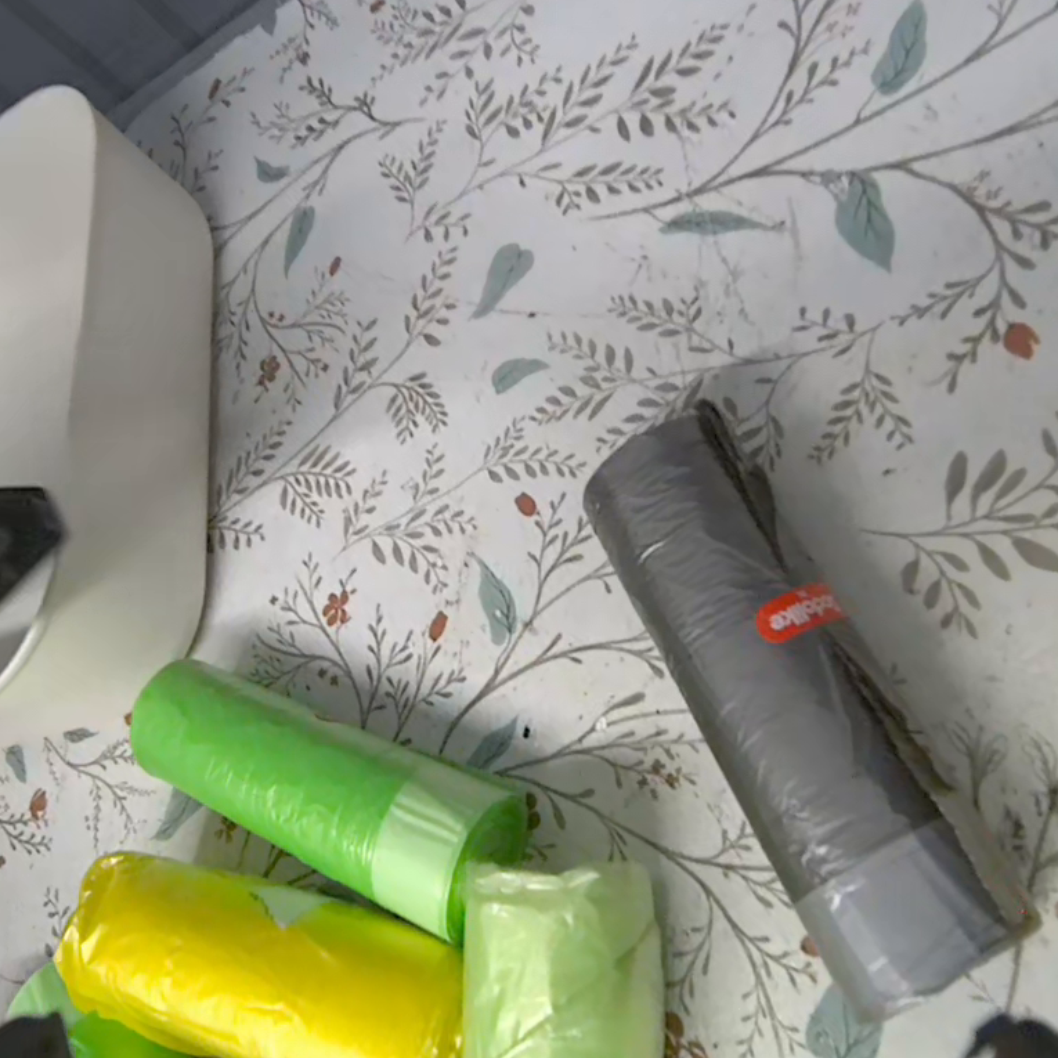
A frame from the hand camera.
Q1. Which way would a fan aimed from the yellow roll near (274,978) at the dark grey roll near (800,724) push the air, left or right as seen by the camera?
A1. Right

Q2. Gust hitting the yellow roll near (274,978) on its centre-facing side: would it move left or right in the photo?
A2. Left

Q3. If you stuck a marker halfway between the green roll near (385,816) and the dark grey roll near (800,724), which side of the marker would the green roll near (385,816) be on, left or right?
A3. Left

